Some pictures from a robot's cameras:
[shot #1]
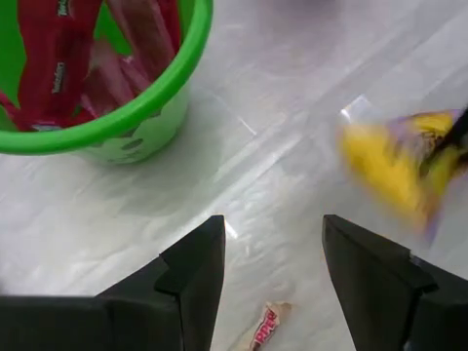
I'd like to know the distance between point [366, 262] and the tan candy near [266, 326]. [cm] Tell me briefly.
About 18.5 cm.

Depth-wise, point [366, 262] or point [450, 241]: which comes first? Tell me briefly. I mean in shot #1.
That's point [366, 262].

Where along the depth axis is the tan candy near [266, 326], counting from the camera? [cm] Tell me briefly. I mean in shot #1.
Looks like 23.3 cm.

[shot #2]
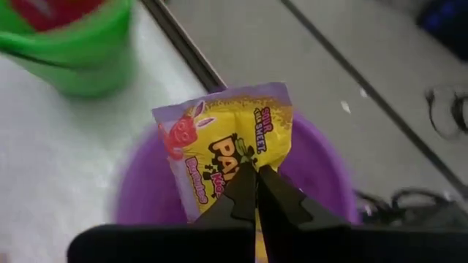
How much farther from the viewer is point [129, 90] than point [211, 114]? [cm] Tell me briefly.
Roughly 21.9 cm.

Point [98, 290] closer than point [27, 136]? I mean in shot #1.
No

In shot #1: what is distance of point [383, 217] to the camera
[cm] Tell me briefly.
Estimated at 27.5 cm.

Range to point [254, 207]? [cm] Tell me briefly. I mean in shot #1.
27.5 cm, roughly.

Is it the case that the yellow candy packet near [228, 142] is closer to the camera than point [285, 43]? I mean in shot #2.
Yes

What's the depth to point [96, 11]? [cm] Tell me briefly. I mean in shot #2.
Approximately 29.1 cm.

